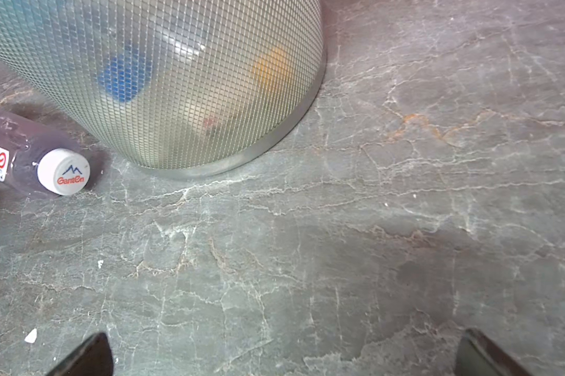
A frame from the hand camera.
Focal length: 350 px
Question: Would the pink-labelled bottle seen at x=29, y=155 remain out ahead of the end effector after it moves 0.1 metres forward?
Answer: Yes.

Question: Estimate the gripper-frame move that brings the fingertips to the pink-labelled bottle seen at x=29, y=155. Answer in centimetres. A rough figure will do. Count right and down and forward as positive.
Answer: (-19, 4, 18)

